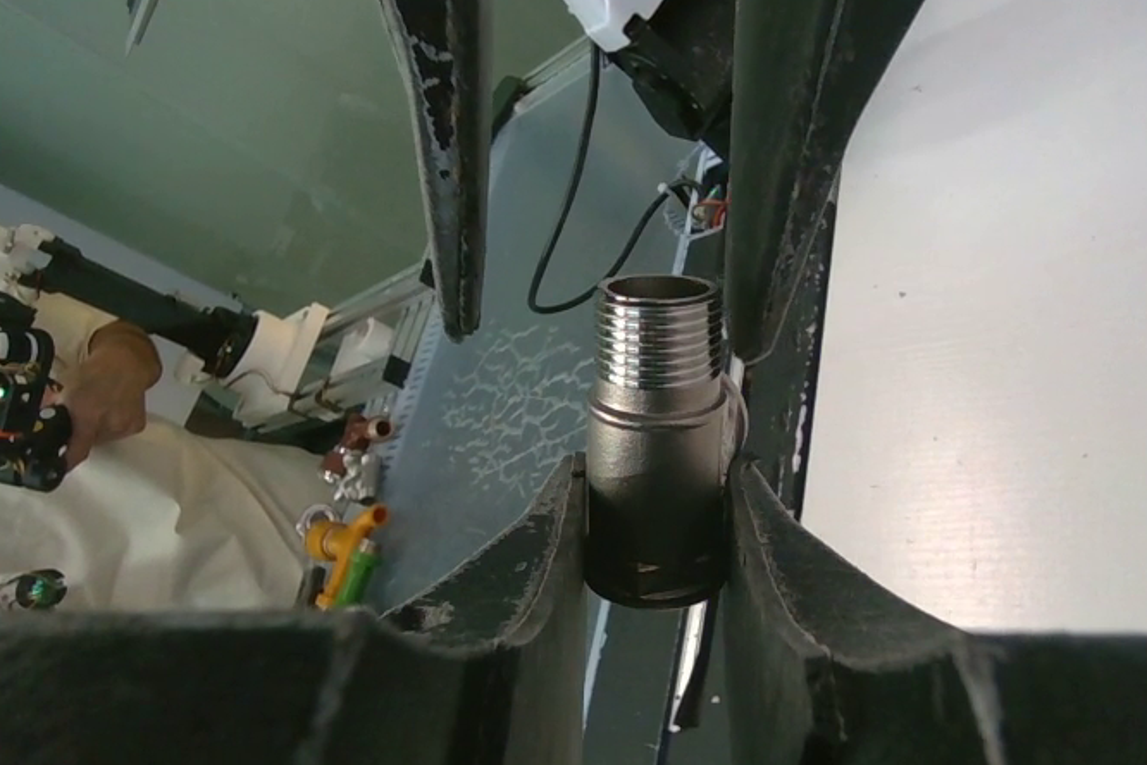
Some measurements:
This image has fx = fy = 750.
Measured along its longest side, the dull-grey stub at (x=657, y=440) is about five centimetres.
